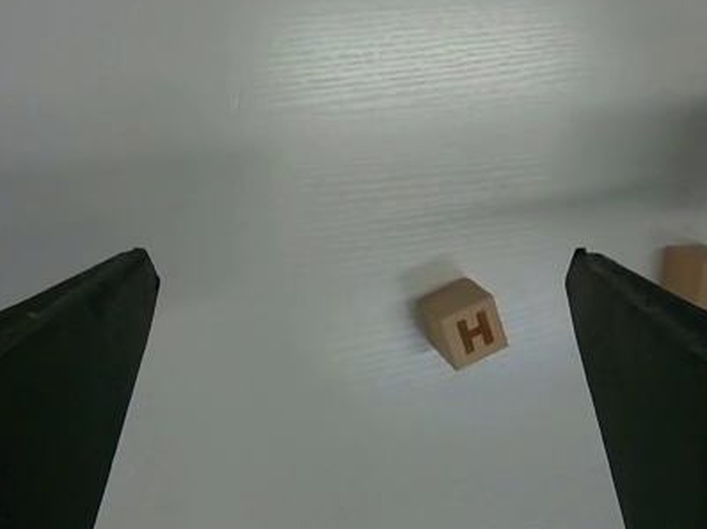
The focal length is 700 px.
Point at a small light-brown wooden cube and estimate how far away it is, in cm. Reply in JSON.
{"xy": [459, 313], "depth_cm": 33.1}
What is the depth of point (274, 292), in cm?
32.9
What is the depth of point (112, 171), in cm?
29.8
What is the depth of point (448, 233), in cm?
35.3
